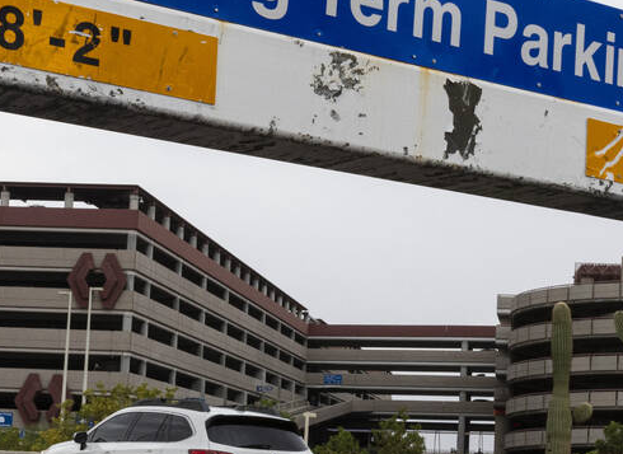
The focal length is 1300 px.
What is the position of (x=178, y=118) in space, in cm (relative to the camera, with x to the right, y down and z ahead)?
(-67, -54, 662)

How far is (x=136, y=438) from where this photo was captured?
17.4 meters

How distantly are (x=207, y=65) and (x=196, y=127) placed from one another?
324 millimetres

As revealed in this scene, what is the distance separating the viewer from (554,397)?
3035 cm

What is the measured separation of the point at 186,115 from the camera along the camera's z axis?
6.61m

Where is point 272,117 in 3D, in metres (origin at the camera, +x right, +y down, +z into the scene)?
(-0.21, -0.57, 6.85)

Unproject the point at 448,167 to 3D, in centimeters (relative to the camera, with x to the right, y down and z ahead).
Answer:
(77, -33, 740)

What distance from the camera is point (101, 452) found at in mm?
17927

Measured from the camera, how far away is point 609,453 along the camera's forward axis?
37362 millimetres

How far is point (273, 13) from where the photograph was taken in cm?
709

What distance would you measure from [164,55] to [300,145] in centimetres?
92

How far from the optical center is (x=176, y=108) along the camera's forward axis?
657 cm

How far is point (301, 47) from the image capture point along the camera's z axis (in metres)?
7.00

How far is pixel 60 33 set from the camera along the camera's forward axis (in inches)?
248
